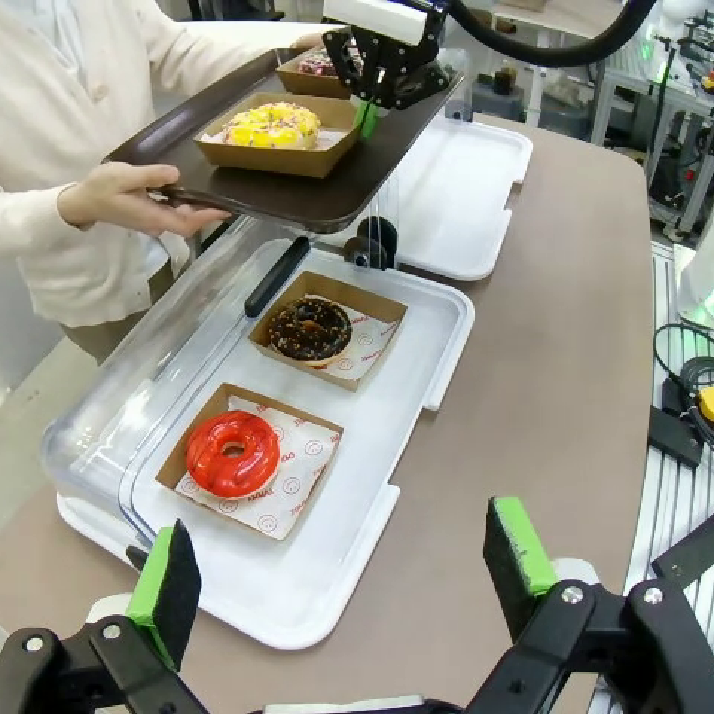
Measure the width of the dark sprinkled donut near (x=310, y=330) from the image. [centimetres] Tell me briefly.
The width of the dark sprinkled donut near (x=310, y=330) is 8.7cm.
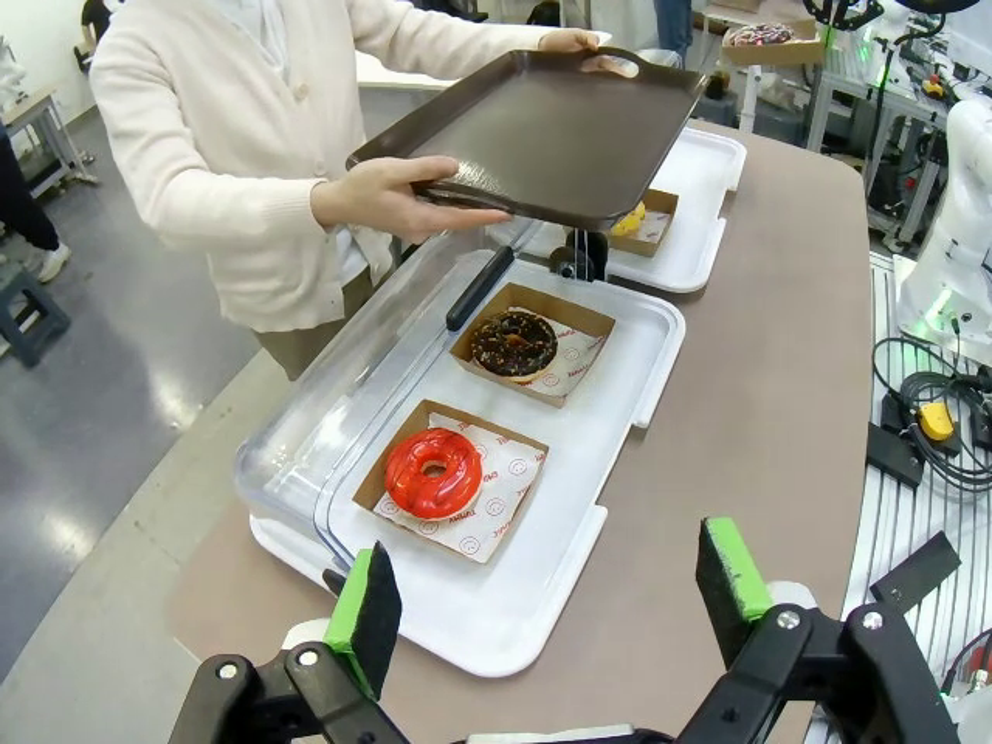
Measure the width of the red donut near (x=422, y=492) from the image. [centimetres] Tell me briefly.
The width of the red donut near (x=422, y=492) is 8.5cm.
